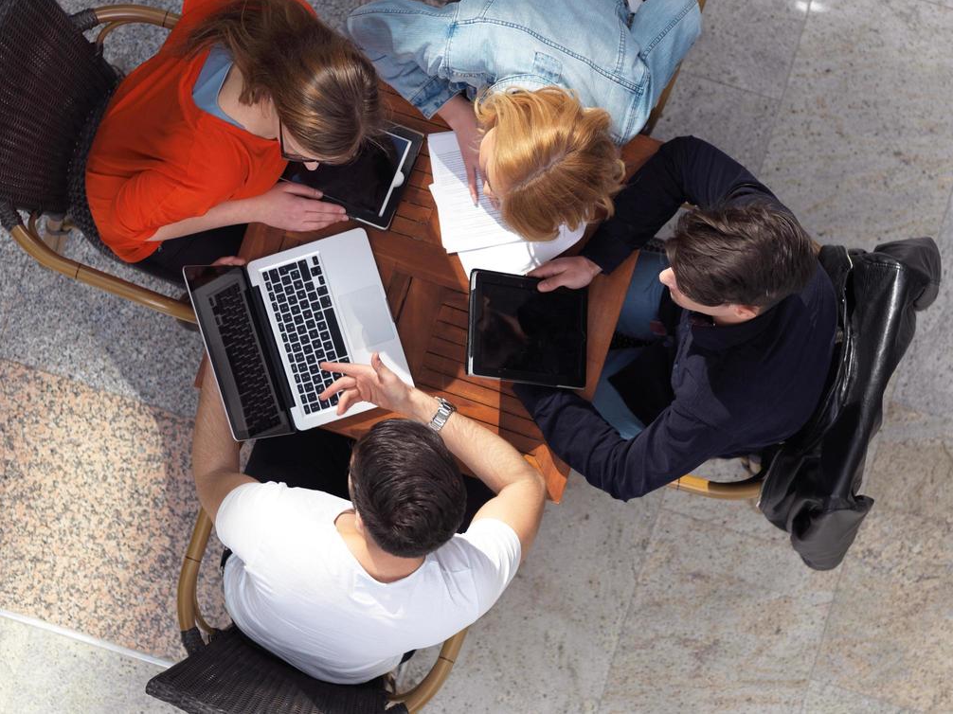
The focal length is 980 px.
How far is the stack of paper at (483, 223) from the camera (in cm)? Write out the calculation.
Endpoints: (428, 135), (577, 243)
Real size: about 36.5 cm
Size in pixels = sqrt((577 - 428)^2 + (243 - 135)^2) = 184 px
Distance = focal length * real size / size in pixels = 980 * 36.5 / 184 = 194.4 cm
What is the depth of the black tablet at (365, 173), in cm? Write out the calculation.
Endpoints: (285, 169), (395, 211)
Real size: about 23.4 cm
Size in pixels = sqrt((395 - 285)^2 + (211 - 169)^2) = 118 px
Distance = focal length * real size / size in pixels = 980 * 23.4 / 118 = 194.3 cm
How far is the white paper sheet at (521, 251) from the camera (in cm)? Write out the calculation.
Endpoints: (459, 261), (586, 232)
Real size: about 25.7 cm
Size in pixels = sqrt((586 - 459)^2 + (261 - 232)^2) = 130 px
Distance = focal length * real size / size in pixels = 980 * 25.7 / 130 = 193.7 cm
